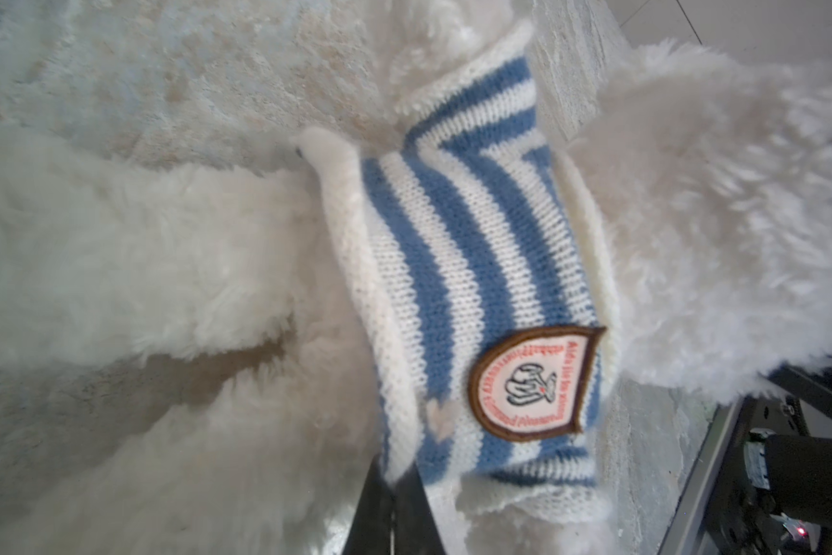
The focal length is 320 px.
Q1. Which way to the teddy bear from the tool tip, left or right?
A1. right

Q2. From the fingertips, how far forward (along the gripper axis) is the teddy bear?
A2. about 23 mm

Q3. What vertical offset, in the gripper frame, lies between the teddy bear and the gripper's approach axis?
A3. 64 mm up

